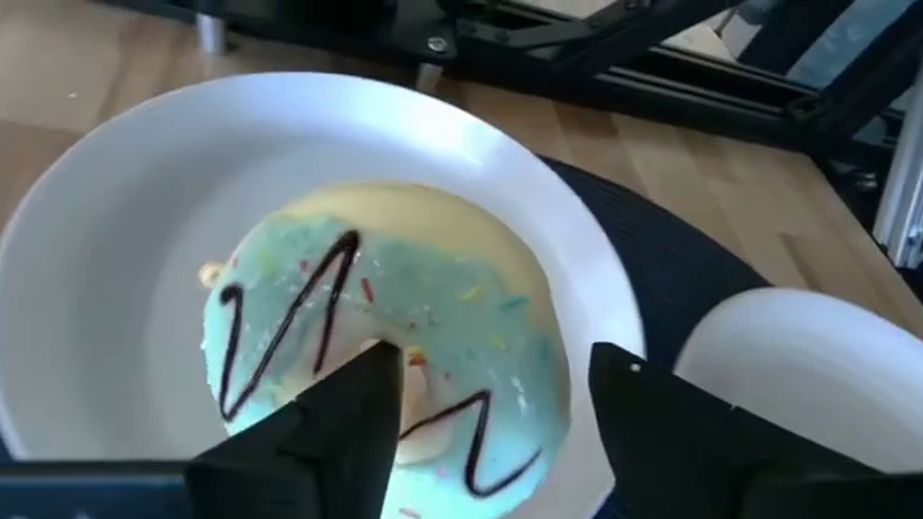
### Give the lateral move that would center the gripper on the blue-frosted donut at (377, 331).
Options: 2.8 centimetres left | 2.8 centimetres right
2.8 centimetres left

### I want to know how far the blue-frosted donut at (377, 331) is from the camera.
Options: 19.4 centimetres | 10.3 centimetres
10.3 centimetres

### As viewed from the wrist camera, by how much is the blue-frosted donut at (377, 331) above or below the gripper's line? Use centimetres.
1.0 centimetres up

